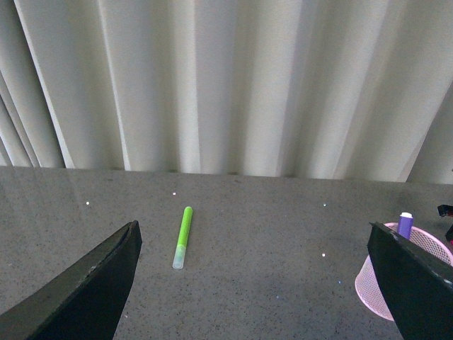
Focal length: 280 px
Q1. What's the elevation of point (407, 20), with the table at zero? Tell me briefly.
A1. It's 33.3 cm up.

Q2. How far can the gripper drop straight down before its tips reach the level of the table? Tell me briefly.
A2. The drop is 28.1 cm.

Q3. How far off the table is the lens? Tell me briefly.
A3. It's 35.2 cm up.

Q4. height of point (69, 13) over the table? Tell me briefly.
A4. Its height is 31.8 cm.

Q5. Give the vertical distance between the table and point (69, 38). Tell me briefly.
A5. It's 27.8 cm up.

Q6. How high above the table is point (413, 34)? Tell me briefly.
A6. It's 31.1 cm up.

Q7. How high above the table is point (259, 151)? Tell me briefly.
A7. Its height is 6.5 cm.

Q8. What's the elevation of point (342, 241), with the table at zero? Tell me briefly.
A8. It's 0.0 cm up.

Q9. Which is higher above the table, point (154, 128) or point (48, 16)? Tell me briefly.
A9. Point (48, 16) is higher.

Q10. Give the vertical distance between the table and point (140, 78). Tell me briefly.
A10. It's 21.1 cm up.

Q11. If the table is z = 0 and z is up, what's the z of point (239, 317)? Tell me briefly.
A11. Its height is 0.0 cm.

